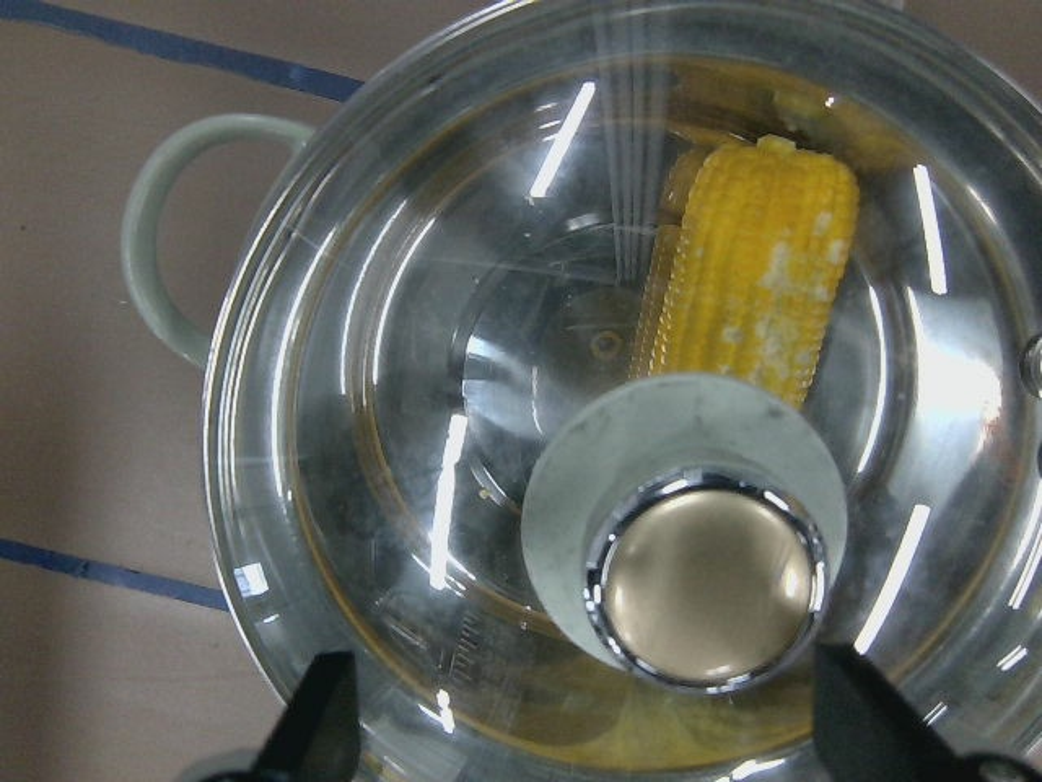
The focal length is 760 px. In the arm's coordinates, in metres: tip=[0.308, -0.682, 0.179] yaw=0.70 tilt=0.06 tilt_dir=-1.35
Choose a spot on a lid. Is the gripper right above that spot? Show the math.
Lid: at (440, 297)
Going straight down, the gripper lands at: (579, 659)
Offset right in the picture ≈ -0.044 m
Offset up in the picture ≈ 0.074 m
Picture right, in the arm's axes = (cos(yaw), sin(yaw)) = (cos(0.70), sin(0.70)) = (0.765, 0.644)
Picture up, in the arm's axes = (-sin(yaw), cos(yaw)) = (-0.644, 0.765)
Move = offset right × picture right + offset up × picture up = -0.044 × (0.765, 0.644) + 0.074 × (-0.644, 0.765) = (-0.081, 0.028) m
New position = tip + move = (0.308, -0.682) + (-0.081, 0.028) = (0.227, -0.654) m
Distance to move = √((-0.081)² + 0.028²) = 0.086 m
Lined up (within 0.02 m)? 0.086 ≥ 0.02, so no
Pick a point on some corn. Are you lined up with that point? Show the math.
Corn: at (736, 302)
Going straight down, the gripper lands at: (579, 659)
Offset right in the picture ≈ 0.051 m
Offset up in the picture ≈ 0.071 m
Picture right, in the arm's axes = (cos(yaw), sin(yaw)) = (cos(0.70), sin(0.70)) = (0.765, 0.644)
Picture up, in the arm's axes = (-sin(yaw), cos(yaw)) = (-0.644, 0.765)
Move = offset right × picture right + offset up × picture up = 0.051 × (0.765, 0.644) + 0.071 × (-0.644, 0.765) = (-0.007, 0.087) m
New position = tip + move = (0.308, -0.682) + (-0.007, 0.087) = (0.301, -0.595) m
Distance to move = √((-0.007)² + 0.087²) = 0.087 m
Lined up (within 0.02 m)? 0.087 ≥ 0.02, so no
